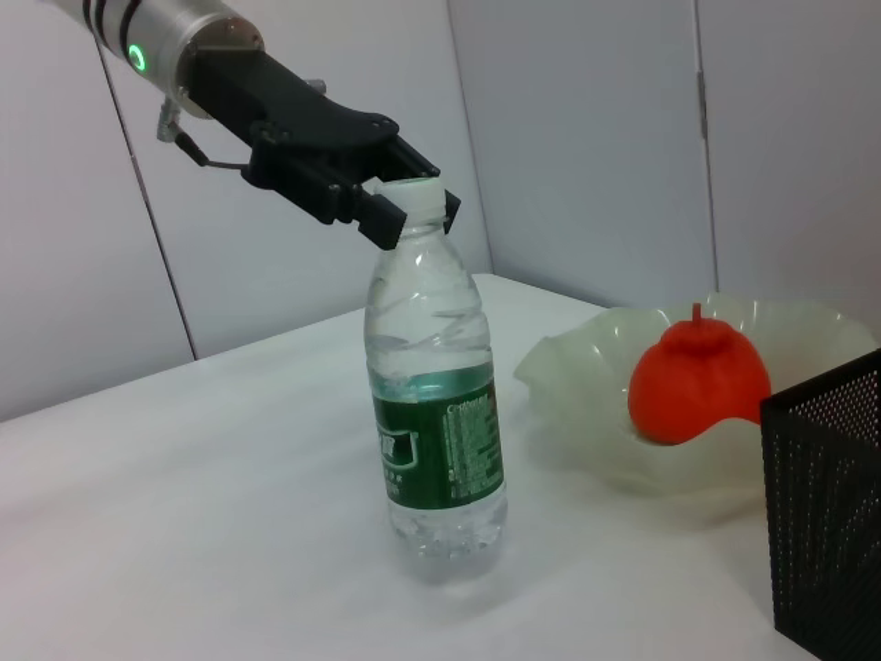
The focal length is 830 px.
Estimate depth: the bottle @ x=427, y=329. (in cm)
39.1 cm.
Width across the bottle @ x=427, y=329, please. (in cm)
6.1 cm.
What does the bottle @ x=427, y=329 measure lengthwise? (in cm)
19.0 cm.
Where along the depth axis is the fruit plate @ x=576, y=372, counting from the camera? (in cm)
58.6 cm.
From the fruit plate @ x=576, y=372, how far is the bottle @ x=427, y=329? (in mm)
220 mm.
